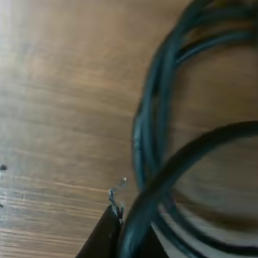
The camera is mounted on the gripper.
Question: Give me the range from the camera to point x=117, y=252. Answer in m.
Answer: It's about 0.066 meters away.

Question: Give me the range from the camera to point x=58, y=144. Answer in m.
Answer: It's about 0.137 meters away.

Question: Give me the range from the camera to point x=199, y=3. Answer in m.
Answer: It's about 0.126 meters away.

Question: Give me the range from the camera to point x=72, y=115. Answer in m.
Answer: It's about 0.134 meters away.

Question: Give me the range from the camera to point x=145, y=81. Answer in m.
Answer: It's about 0.133 meters away.

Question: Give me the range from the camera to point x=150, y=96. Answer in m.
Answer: It's about 0.135 meters away.

